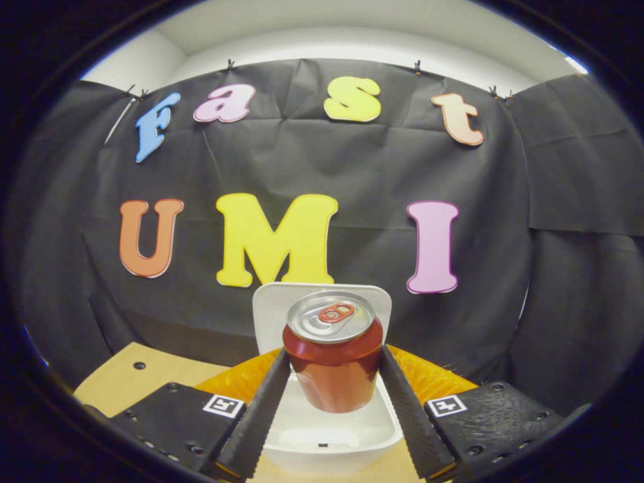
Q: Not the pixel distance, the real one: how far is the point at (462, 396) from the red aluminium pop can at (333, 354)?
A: 6.8 cm.
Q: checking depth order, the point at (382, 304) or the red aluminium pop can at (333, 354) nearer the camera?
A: The red aluminium pop can at (333, 354).
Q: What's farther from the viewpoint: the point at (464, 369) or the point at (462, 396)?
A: The point at (464, 369).
